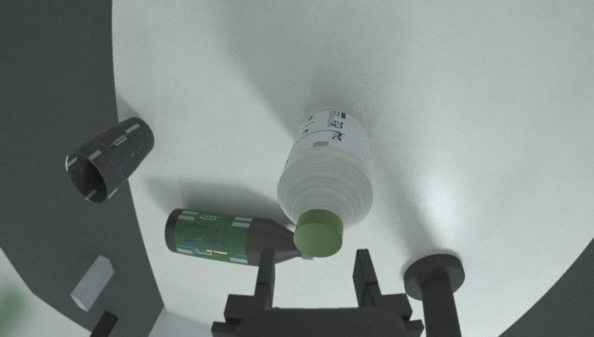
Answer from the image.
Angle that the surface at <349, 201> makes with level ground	52 deg
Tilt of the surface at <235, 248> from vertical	63 deg
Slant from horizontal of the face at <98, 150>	89 deg
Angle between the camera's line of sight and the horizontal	57 deg
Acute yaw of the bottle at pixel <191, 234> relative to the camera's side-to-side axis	2 deg
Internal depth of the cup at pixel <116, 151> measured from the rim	3.8 in
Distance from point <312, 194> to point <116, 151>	8.4 in
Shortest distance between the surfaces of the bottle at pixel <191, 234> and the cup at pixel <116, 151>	2.9 in
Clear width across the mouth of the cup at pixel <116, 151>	2.4 in
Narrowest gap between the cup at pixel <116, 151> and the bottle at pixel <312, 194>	6.8 in
